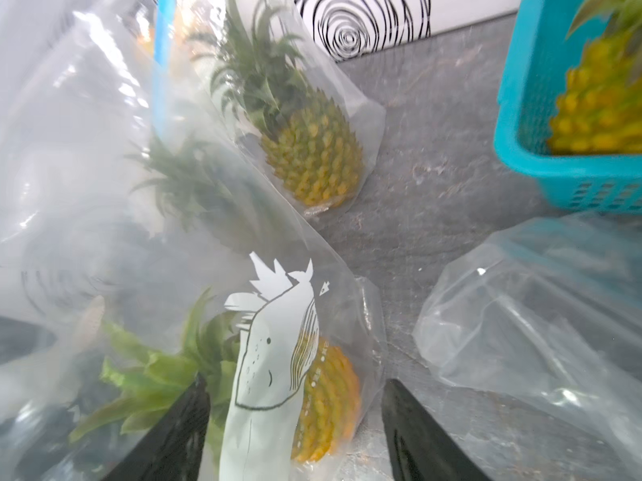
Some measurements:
In photo terms, if a rope tied to the teal basket seen at (537, 84) is pulled rightwards, does the teal basket seen at (537, 84) move toward the centre or away from the centre?
Away from the centre.
If the camera were level and pointing due north, would the pineapple seen at (606, 102) be toward the west or east?
East.
To look directly at the teal basket seen at (537, 84), should a person facing the camera head-on turn right or left?
Left.
